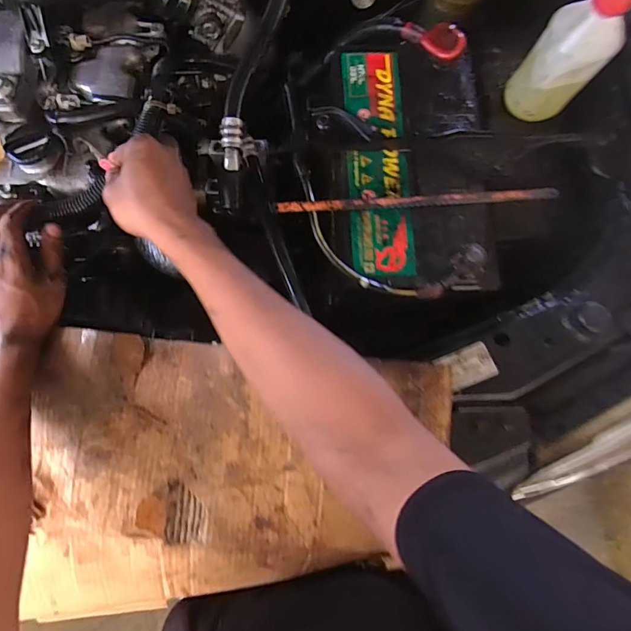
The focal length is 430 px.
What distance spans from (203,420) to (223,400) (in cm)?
2.9

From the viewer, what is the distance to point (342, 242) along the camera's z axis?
18.05 inches

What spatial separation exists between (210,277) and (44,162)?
1.061 feet

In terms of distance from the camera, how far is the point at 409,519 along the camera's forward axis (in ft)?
1.000

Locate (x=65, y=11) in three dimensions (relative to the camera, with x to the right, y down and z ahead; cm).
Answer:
(-36.6, -44.5, 56.1)

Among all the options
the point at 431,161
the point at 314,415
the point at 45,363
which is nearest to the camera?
the point at 314,415

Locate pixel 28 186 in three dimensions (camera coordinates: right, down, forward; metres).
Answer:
(-0.356, -0.160, 0.494)

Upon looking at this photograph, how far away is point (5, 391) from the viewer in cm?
37.7

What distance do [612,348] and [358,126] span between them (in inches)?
14.22

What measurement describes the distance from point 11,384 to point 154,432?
0.463 ft

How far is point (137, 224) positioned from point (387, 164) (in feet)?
0.909

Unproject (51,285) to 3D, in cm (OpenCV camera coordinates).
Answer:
(-28.5, -3.3, 44.2)

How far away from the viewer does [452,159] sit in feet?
1.589

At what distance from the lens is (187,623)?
0.554 metres

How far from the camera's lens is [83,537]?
436mm

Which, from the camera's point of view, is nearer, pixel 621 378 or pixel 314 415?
pixel 314 415

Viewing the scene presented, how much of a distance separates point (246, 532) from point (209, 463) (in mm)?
78

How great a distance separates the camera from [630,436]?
1.663ft

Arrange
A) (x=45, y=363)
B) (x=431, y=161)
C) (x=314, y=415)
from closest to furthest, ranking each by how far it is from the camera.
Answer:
(x=314, y=415) < (x=45, y=363) < (x=431, y=161)

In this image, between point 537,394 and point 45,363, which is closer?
point 45,363

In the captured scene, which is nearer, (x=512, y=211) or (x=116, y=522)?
(x=116, y=522)

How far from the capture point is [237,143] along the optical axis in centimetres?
47.6

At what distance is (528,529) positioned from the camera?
11.09 inches
